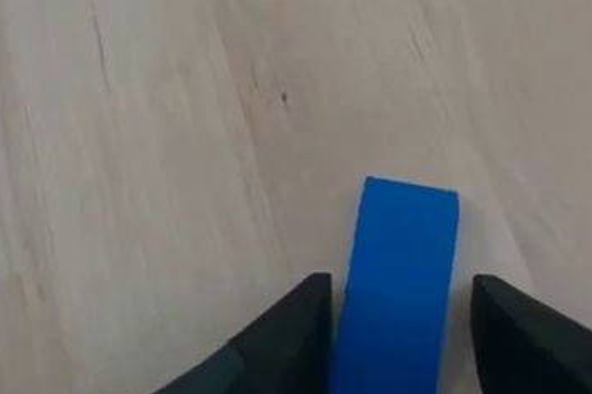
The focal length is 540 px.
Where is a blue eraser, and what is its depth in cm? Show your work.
Location: (393, 302)
Edge pixels: (343, 300), (446, 316)
Size in the image = sqrt((446 - 343)^2 + (316 - 300)^2) = 104 px
Physical size ≈ 1.9 cm
Depth = focal length * physical size / size in the image = 540 * 1.9 / 104 = 9.9 cm
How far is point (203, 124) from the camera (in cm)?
11.7
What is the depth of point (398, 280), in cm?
10.2
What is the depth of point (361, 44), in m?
0.122
